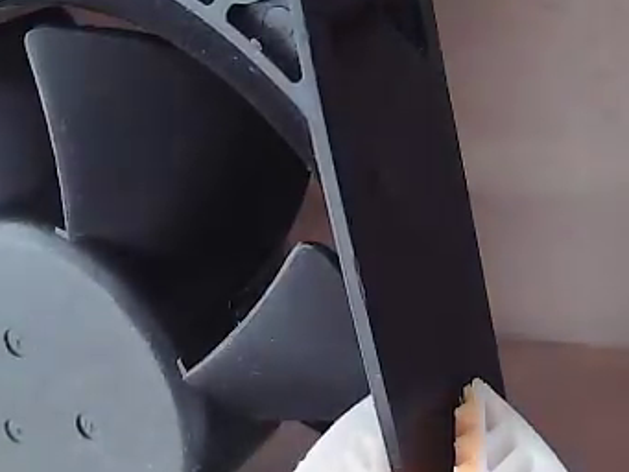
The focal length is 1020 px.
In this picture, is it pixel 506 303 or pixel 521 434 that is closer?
pixel 521 434

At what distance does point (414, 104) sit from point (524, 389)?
0.105m

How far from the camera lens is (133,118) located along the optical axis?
137 mm

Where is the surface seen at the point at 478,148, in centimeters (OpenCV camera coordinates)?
(3.8, -2.0, 23.3)

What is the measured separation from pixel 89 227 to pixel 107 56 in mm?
24

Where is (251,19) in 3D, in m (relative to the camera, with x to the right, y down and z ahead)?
(-0.008, -0.025, 0.117)

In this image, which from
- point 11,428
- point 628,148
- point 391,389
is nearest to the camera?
point 391,389

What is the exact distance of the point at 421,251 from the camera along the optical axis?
0.134 meters

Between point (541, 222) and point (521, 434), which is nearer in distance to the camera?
point (521, 434)

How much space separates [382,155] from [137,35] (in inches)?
1.52

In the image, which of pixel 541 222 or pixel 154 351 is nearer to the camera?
pixel 154 351

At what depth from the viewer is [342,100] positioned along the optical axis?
11.9cm

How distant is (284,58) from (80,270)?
4.4 centimetres

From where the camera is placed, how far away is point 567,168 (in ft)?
0.730

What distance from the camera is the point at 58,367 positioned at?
0.146 metres

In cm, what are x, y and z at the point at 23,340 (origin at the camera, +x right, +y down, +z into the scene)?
(-4.5, 1.6, 14.8)

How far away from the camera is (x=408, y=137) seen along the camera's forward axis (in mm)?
133

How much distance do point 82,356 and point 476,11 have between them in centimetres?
12.9

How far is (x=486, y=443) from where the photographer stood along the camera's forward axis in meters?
0.130

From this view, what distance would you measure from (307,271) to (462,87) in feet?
0.376

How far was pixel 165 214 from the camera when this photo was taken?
0.141 metres

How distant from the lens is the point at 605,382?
0.213 m

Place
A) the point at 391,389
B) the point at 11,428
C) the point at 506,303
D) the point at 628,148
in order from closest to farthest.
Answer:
1. the point at 391,389
2. the point at 11,428
3. the point at 628,148
4. the point at 506,303
